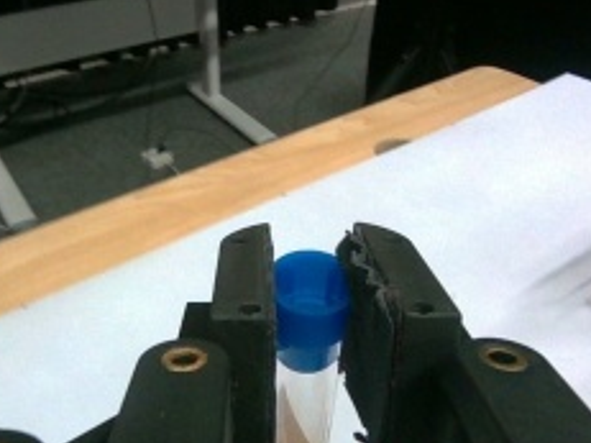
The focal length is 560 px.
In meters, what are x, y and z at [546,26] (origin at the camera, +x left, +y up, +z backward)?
(-0.489, 0.380, -1.144)

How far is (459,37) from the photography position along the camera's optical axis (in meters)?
1.36

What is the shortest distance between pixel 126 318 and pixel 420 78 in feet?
4.52

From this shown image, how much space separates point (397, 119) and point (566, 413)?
1.759 feet

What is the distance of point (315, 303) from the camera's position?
9.3cm

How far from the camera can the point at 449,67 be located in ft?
4.76

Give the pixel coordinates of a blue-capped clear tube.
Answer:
(305, 370)

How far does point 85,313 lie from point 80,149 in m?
1.46

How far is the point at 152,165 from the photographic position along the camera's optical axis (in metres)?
1.59

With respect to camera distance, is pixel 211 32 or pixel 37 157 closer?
pixel 37 157

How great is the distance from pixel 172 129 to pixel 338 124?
129.9cm

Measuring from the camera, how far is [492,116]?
551mm

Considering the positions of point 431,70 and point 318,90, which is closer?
point 431,70

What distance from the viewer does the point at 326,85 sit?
2.04 m

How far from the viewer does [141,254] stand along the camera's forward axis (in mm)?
364

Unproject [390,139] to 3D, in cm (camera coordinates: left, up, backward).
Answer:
(-8.9, 7.8, -54.5)

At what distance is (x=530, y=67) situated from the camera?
1209mm

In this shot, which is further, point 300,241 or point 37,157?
point 37,157
